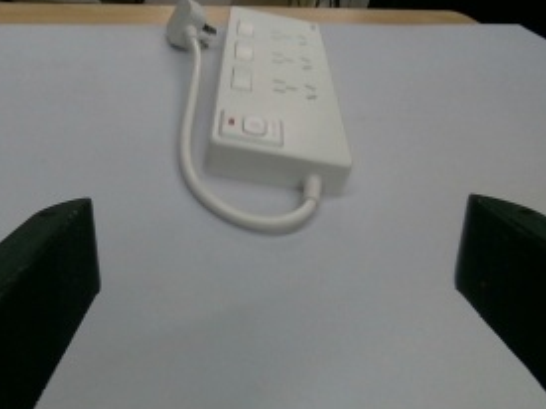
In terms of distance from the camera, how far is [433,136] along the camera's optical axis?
1.166 ft

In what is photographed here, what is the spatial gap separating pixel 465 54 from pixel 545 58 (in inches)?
5.00

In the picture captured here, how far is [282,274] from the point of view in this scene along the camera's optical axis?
0.22m

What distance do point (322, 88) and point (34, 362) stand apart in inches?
11.11

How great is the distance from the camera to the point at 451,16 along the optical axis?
669 millimetres

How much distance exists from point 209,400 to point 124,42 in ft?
0.97

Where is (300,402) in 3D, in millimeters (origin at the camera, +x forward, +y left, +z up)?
(174, -11, -78)

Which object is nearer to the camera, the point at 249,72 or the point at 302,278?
the point at 302,278

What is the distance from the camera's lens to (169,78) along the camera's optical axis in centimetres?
32.3

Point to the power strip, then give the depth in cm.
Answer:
[276,104], 28.6 cm

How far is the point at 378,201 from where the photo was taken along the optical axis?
27.9cm

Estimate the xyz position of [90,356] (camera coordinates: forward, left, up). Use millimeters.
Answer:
(164, 72, -60)

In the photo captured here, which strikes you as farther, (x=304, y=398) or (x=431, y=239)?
(x=431, y=239)

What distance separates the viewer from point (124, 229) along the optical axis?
21.2 cm

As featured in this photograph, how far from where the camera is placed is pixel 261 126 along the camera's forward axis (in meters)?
0.26

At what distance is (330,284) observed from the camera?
0.22 meters

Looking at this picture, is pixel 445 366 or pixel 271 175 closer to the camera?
pixel 445 366

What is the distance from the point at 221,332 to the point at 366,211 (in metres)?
0.12
